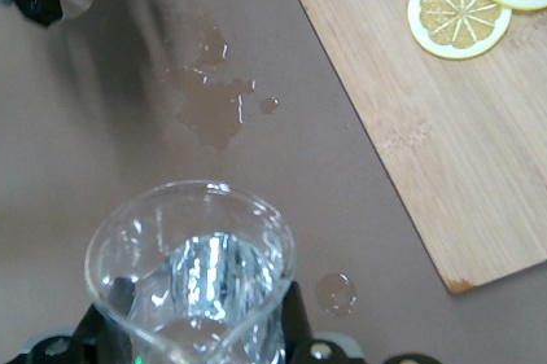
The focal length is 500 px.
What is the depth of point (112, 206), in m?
0.406
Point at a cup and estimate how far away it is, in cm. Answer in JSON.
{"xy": [189, 266], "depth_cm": 16.6}
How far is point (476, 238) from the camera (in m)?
0.281
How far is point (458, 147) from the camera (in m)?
0.293
